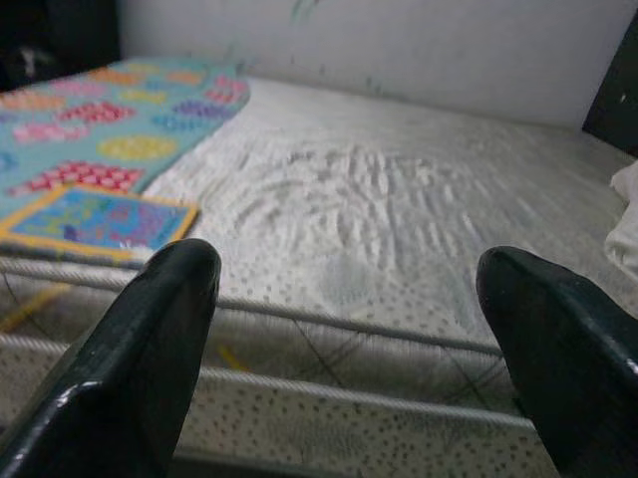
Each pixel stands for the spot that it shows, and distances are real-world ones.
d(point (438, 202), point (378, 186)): 11.0 cm
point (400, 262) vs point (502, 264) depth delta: 41.9 cm
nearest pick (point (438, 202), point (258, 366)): Point (258, 366)
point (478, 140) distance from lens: 119.5 cm
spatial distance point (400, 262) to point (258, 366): 22.0 cm
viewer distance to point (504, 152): 112.4 cm
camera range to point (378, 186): 73.3 cm
